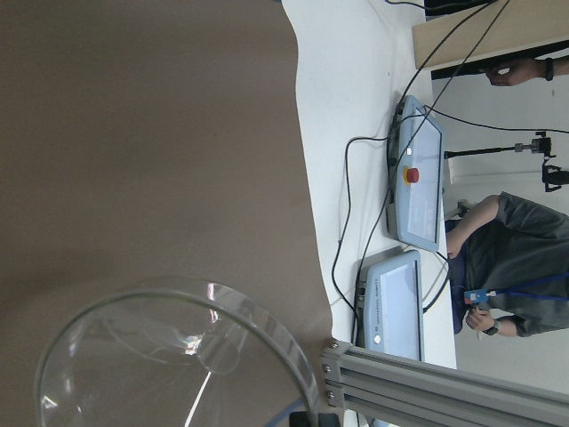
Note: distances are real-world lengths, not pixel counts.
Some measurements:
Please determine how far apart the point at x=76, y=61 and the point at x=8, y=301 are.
5.5 inches
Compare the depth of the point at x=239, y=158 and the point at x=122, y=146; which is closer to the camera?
the point at x=122, y=146
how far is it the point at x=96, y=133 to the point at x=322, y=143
13.9 inches
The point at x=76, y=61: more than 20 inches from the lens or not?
no
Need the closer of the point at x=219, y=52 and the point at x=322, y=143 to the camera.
the point at x=219, y=52
